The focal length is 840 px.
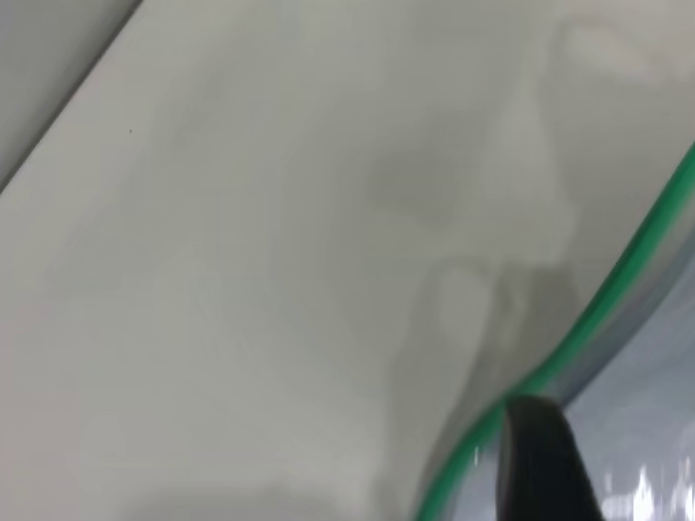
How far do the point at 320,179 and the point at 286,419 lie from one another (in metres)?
0.121

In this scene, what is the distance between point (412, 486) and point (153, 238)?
0.173m

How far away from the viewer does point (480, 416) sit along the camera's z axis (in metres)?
0.392

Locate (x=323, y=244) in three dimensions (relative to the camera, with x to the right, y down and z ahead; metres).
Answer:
(-0.012, -0.008, 0.416)

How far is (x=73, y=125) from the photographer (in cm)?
43.3

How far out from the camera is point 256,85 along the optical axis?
44.1 cm

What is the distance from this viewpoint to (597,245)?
415mm

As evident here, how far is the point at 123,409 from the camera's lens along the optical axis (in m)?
0.392

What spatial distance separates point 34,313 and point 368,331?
158mm

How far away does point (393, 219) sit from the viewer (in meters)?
0.419

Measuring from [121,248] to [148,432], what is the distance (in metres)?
0.091

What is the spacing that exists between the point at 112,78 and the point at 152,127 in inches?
1.40

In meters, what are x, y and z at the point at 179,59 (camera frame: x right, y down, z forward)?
(-0.088, -0.106, 0.445)

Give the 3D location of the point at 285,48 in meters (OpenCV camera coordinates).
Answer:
(-0.033, -0.113, 0.447)

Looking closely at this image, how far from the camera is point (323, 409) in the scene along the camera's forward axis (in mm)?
392

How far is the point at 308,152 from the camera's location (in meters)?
0.430

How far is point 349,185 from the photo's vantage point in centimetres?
42.5

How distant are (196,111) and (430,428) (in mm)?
200
